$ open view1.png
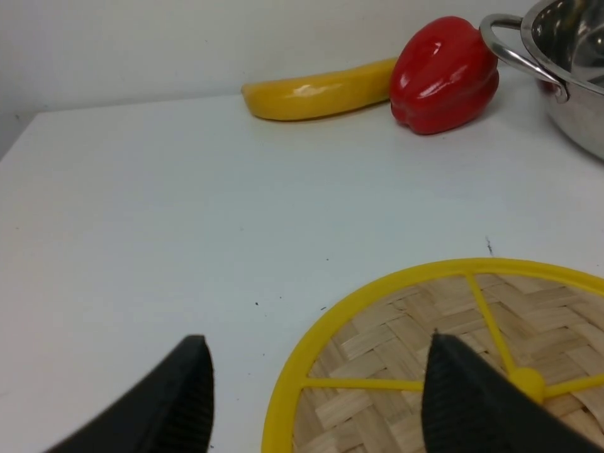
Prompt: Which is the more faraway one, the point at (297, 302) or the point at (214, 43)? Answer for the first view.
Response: the point at (214, 43)

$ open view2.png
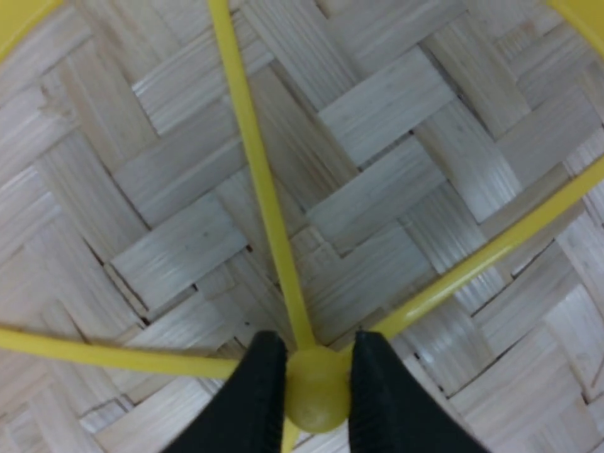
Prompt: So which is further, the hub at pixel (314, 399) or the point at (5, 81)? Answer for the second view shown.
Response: the point at (5, 81)

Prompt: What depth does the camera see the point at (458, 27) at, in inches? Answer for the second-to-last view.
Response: about 16.5 inches

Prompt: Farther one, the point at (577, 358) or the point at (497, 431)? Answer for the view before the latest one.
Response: the point at (577, 358)

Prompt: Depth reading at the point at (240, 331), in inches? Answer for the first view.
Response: about 12.0 inches

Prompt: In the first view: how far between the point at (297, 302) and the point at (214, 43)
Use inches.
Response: about 11.4 inches

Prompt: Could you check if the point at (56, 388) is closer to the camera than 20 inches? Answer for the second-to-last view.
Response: yes

